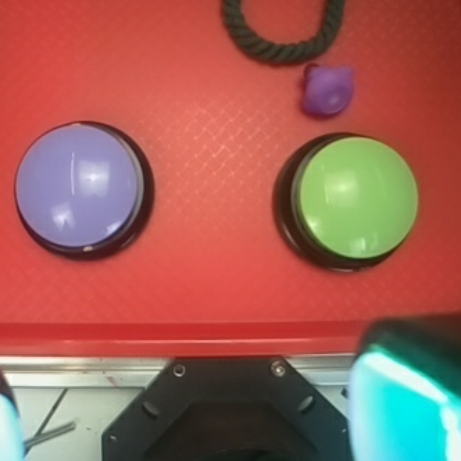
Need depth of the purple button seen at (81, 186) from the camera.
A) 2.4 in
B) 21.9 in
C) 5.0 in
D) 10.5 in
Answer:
D
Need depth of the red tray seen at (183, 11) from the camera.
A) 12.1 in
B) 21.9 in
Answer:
A
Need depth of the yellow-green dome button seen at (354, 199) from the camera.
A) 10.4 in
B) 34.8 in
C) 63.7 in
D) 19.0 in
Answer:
A
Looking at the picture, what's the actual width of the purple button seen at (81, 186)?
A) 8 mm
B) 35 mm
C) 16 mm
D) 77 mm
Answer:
D
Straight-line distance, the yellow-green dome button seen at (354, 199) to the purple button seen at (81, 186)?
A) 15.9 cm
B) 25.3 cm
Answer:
A
